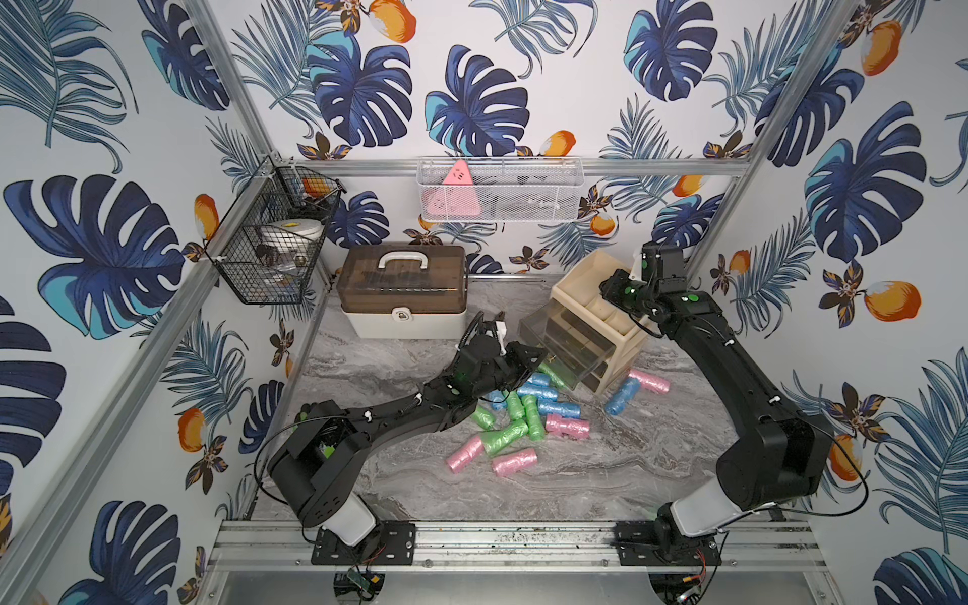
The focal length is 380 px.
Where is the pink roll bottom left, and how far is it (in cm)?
(465, 453), 86.0 cm
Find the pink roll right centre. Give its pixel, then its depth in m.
(577, 429), 0.887 m
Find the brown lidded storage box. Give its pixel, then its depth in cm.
(382, 294), 97.5 cm
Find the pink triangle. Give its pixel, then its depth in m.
(456, 196), 0.909 m
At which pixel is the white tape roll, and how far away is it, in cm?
(291, 234), 80.7 cm
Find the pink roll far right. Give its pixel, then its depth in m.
(652, 382), 0.968 m
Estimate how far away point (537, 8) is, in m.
0.717
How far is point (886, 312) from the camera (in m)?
0.634
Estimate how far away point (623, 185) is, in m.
1.025
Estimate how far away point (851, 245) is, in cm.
69.1
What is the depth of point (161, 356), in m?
0.592
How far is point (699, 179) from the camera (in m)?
0.997
